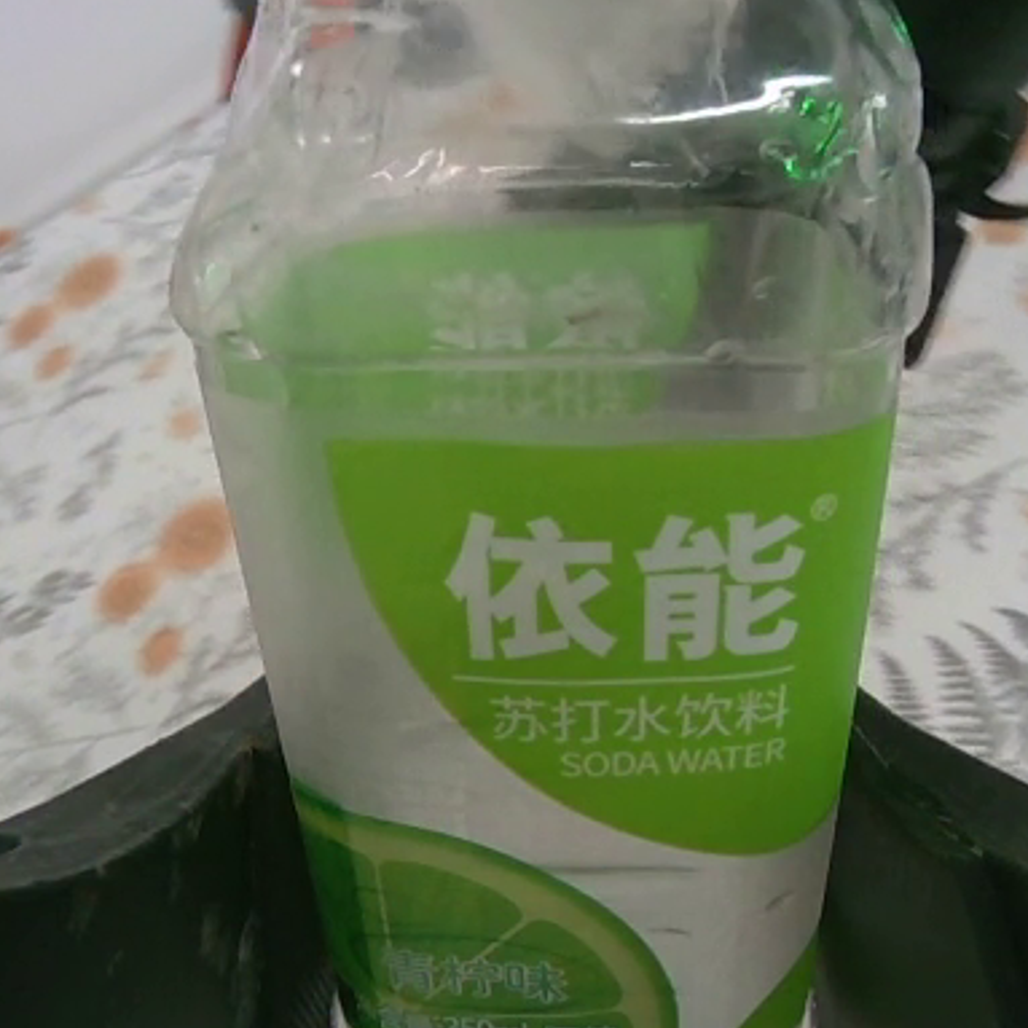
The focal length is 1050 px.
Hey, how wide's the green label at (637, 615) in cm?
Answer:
3.6 cm.
